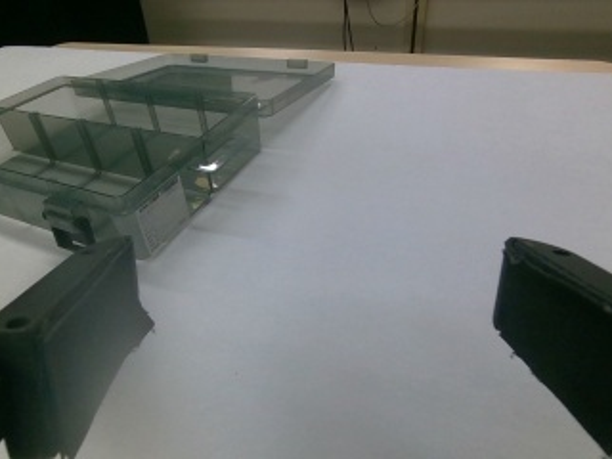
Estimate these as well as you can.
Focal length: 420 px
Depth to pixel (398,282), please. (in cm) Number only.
19.1
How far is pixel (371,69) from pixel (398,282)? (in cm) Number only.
27.9
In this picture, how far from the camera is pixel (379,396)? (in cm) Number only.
15.0
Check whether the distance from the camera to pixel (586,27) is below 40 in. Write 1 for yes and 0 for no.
0
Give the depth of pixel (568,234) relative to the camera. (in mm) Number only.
209
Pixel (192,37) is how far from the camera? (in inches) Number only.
64.6
